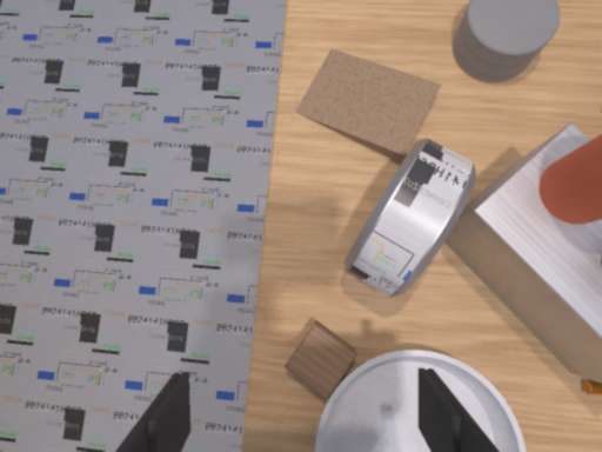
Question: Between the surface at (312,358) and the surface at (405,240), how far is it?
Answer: about 3.6 inches

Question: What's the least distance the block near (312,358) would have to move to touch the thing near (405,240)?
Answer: about 1.4 inches

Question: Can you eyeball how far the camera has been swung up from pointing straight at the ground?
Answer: about 10°

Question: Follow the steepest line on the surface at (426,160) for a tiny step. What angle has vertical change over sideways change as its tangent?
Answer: about 28°

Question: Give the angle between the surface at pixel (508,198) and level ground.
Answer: about 0°

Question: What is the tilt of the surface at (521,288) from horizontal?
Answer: about 90°

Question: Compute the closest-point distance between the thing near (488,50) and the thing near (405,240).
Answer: about 3.0 inches

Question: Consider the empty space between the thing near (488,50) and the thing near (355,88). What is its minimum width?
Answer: about 1.0 inches

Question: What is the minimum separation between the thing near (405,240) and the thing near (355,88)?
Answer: about 0.4 inches

